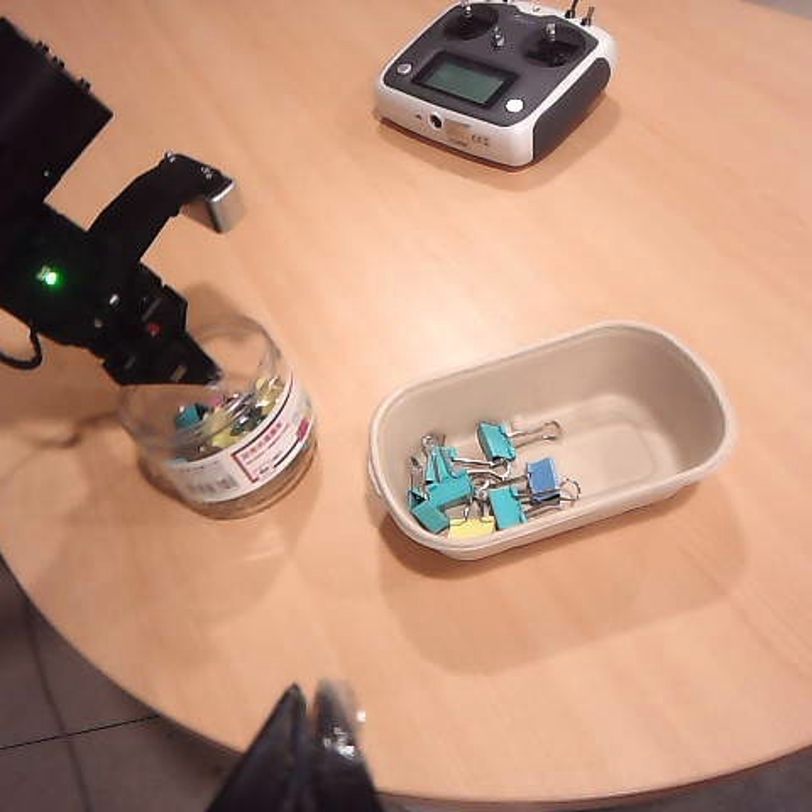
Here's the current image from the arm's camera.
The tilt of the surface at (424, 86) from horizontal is 11°.
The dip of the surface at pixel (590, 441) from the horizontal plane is 1°.
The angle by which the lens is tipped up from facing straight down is 38°.
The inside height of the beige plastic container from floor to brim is 5 cm.
